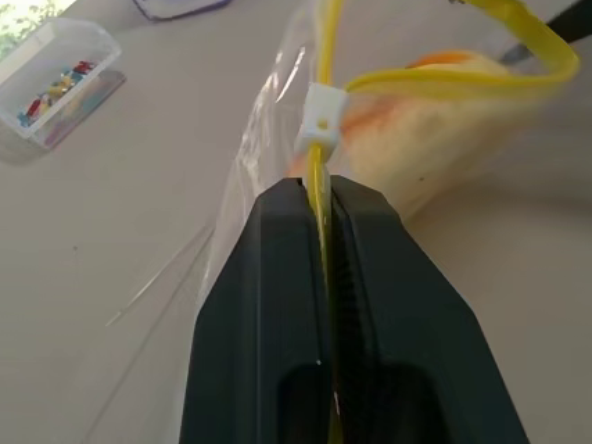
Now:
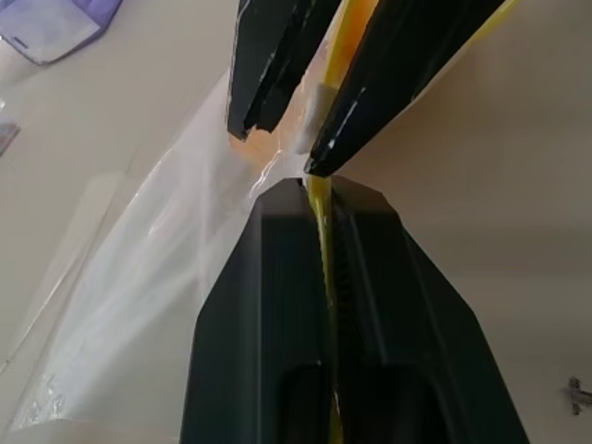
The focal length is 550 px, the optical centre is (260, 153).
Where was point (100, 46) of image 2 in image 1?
[220, 16]
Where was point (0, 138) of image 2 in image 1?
[106, 83]
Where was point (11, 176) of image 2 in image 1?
[117, 125]
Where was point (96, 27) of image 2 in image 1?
out of view
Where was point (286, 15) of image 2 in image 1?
moved
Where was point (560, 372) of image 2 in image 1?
out of view
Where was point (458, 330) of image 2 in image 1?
on the gripper
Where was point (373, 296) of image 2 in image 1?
on the gripper
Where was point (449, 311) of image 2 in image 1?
on the gripper
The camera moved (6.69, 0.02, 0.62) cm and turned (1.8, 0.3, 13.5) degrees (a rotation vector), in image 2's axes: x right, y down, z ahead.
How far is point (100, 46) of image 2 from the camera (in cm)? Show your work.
In image 1: (220, 16)
Lens distortion: small
Corrected for the turn = (220, 16) rotated by (-1.8, -0.3, -13.5) degrees = (189, 47)
Parallax in x = 189 - 100 = 89 px
Pixels from centre = 189 - 260 = -71 px
Depth = (focal length * move right - pixels from centre * move ahead) / parallax = (550 * 6.69 - (-71) * 0.62) / 89 = (3679.5 - (-44.02)) / 89 = 3723.52 / 89 = 41.8 cm
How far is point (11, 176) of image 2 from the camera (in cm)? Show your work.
In image 1: (117, 125)
Lens distortion: small
Corrected for the turn = (117, 125) rotated by (-1.8, -0.3, -13.5) degrees = (113, 177)
Parallax in x = 113 - 11 = 102 px
Pixels from centre = 113 - 260 = -147 px
Depth = (focal length * move right - pixels from centre * move ahead) / parallax = (550 * 6.69 - (-147) * 0.62) / 102 = (3679.5 - (-91.14)) / 102 = 3770.64 / 102 = 37.0 cm
